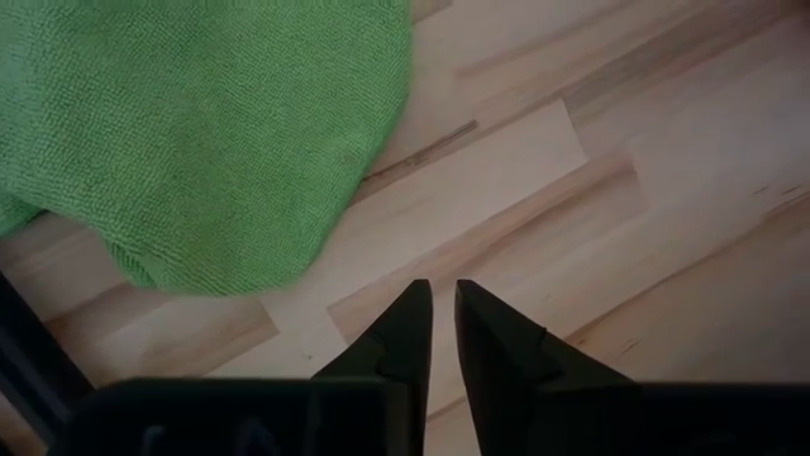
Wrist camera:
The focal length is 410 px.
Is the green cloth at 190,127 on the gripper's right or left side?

Left.

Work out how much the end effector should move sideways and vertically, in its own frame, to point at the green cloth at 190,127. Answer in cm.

11.0 centimeters to the left, 3.7 centimeters up.

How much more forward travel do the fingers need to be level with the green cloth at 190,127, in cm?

9.4 centimeters.

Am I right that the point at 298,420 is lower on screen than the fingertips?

Yes.

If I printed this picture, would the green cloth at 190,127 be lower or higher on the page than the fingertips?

Higher.

